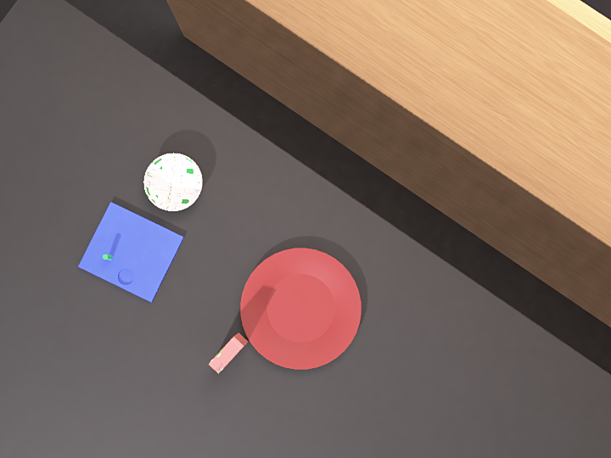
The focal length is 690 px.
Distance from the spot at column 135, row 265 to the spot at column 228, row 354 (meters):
0.227
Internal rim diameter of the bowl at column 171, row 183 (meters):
0.093
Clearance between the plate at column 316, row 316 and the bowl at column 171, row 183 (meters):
0.148
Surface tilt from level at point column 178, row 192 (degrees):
0
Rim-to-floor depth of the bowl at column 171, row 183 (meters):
0.031
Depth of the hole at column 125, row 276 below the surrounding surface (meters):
0.004
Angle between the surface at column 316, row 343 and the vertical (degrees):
69
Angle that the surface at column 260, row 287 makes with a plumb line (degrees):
73
